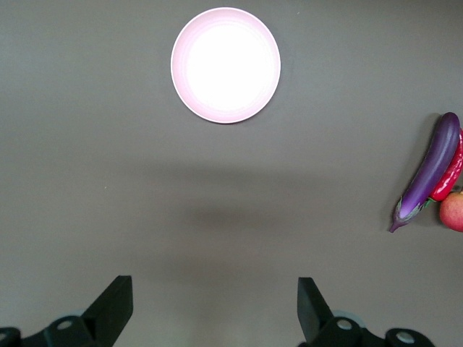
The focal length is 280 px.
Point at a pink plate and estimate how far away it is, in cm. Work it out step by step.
Position in the image: (226, 65)
Edge pixels: (186, 25), (265, 104)
Span in the image = √((265 − 186)² + (104 − 25)²) = 112 px
True span ≈ 19.6 cm
Distance from the camera = focal length × true span / span in the image = 280 × 19.6 / 112 = 49.0 cm
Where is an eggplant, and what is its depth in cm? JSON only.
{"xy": [444, 142], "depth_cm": 51.5}
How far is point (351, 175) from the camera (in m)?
0.563
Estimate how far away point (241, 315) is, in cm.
63.3
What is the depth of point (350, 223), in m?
0.583
